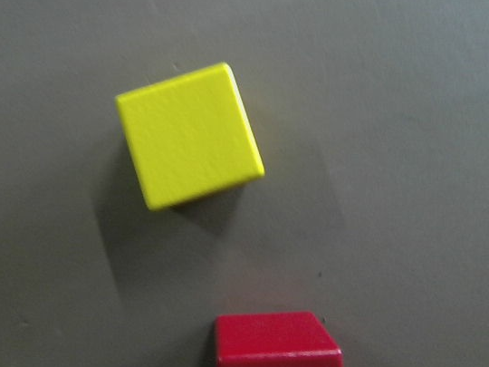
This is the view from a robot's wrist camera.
If the yellow block at <186, 126> and the red block at <278, 342> were swept leftward together in the camera's view, which of the red block at <278, 342> or the yellow block at <186, 126> would be at the back, liable to be bumped from behind? The red block.
Suppose the robot picks up the red block at <278, 342>, then the yellow block at <186, 126>. Which way does its hand move between the picks, left or right? Left.
With y measured upward from the image's bottom edge, is the y of the red block at <278, 342> greater than the y of the yellow block at <186, 126>? No.
